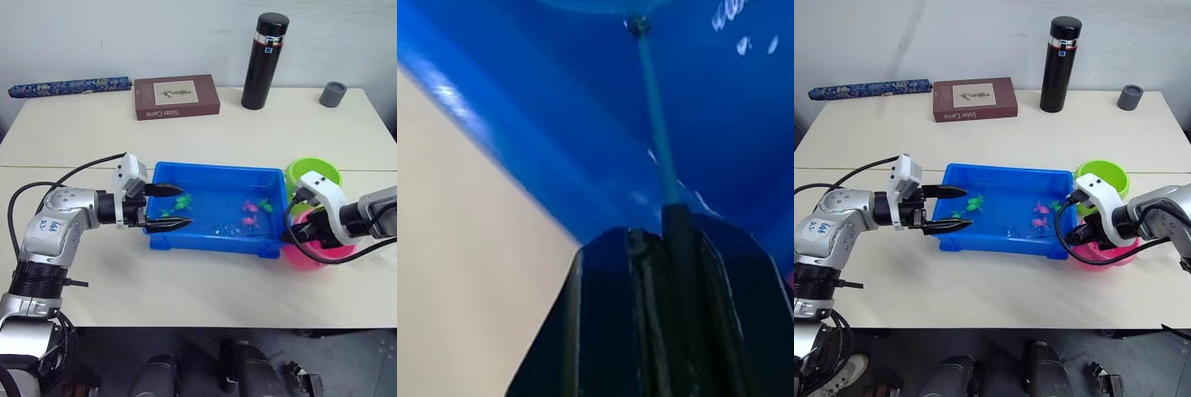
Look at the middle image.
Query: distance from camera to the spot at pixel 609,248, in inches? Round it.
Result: 3 in
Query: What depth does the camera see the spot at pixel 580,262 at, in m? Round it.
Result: 0.07 m
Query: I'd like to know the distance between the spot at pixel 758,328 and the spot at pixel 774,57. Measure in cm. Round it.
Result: 11 cm
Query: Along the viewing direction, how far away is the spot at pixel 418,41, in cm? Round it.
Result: 13 cm
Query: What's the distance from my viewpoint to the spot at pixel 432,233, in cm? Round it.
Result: 21 cm
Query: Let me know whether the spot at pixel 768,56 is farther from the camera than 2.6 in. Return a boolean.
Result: True
